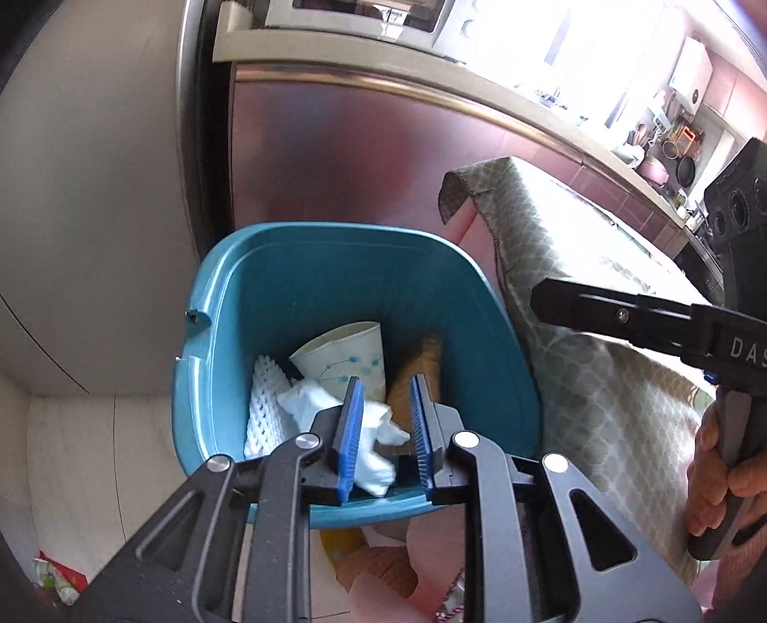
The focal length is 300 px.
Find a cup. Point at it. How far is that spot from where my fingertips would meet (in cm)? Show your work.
Where the fingertips would meet: at (386, 386), depth: about 13.1 cm
Cup: at (347, 351), depth: about 25.4 cm
Ahead = object depth - fingertip depth = 25.4 - 13.1 = 12.3 cm
Right of the fingertips: about -3.4 cm
Down from the fingertips: about 0.2 cm
Total distance = sqrt(ahead^2 + right^2 + down^2) = sqrt(12.3^2 + (-3.4)^2 + 0.2^2) = 12.8 cm
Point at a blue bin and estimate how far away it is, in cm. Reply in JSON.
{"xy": [273, 286], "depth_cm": 21.0}
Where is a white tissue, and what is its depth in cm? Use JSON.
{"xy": [305, 398], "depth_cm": 21.5}
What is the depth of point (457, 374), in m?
0.220
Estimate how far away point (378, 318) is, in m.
0.265
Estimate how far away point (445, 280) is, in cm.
22.6
